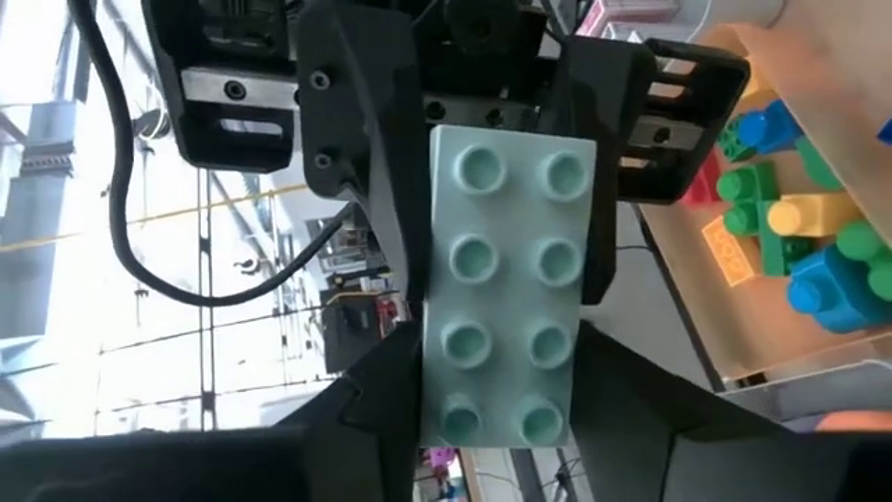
Prompt: In the real world, how wide is the pale teal brick? Measure in centimeters. Roughly is fine. Leave out the unit.
Response: 3

Prompt: Which of these two is further from the camera: the pale teal brick, the orange bin?
Response: orange bin

Prompt: What is the maximum extent of the pale teal brick? Measure in centimeters. Roughly is fine. Leave out the unit.
Response: 6

